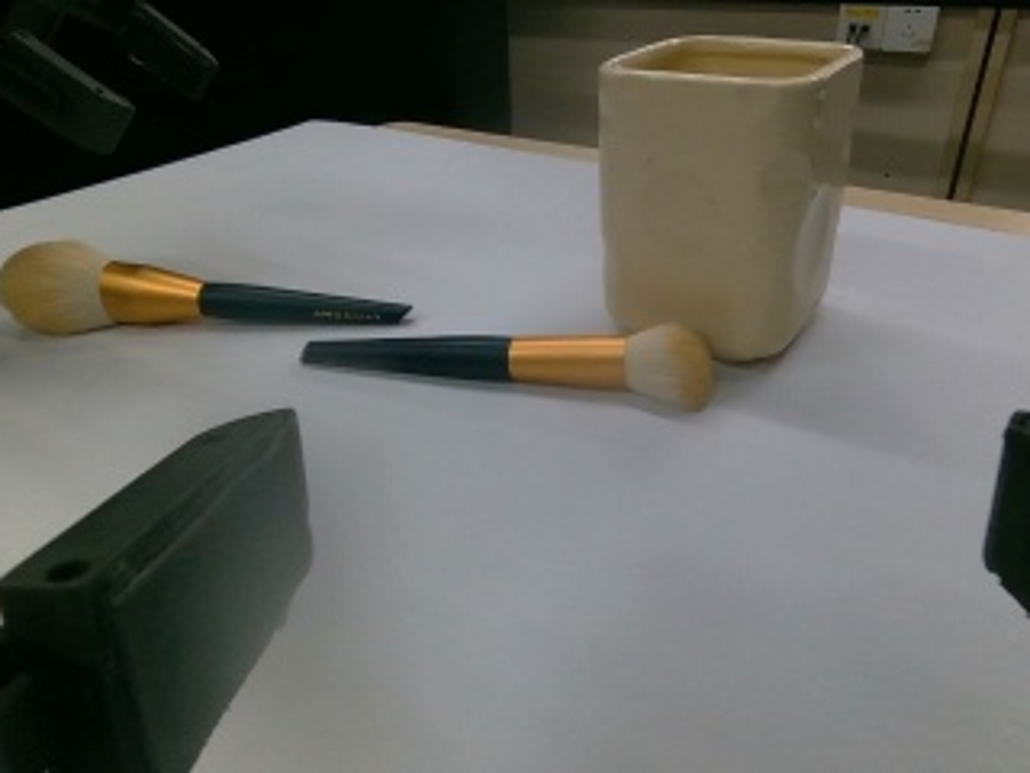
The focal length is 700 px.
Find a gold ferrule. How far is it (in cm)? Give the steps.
Location: (149, 297)
Opposite edges: (102, 290), (198, 301)
Size in pixels = √((198 − 102)² + (301 − 290)²) = 97 px
Actual size ≈ 4.3 cm
Distance = focal length × actual size / size in pixels = 700 × 4.3 / 97 = 31.0 cm
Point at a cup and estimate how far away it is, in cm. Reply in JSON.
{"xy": [725, 107], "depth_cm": 22.6}
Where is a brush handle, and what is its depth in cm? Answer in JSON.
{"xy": [230, 301], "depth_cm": 32.4}
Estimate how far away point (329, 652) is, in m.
0.18
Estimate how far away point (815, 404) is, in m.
0.26
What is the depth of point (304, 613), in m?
0.19
